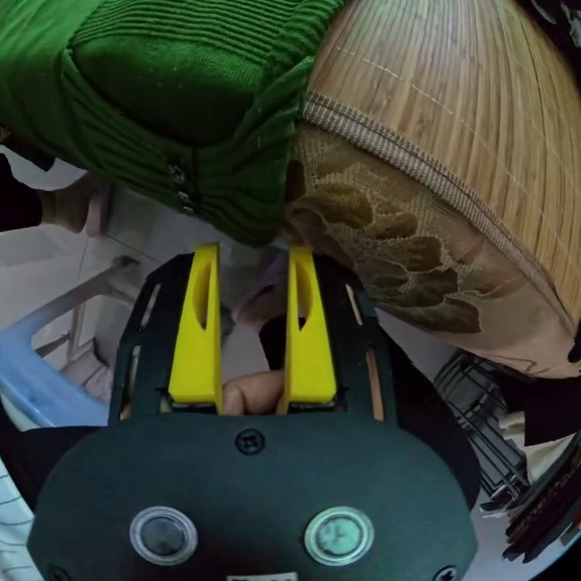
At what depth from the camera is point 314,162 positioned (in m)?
0.12

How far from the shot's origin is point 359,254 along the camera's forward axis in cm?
18.6

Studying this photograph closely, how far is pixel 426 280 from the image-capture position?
0.18m

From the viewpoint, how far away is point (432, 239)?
13.1 cm

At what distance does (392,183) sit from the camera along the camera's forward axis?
0.11 m

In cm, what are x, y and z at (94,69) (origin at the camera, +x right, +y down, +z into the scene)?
(-11.2, -12.8, 7.2)

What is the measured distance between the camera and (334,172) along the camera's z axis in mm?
119

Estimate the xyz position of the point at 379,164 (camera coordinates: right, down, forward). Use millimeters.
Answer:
(46, -61, 107)

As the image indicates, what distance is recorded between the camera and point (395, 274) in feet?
0.62

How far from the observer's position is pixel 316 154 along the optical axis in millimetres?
113

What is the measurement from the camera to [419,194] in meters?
0.11
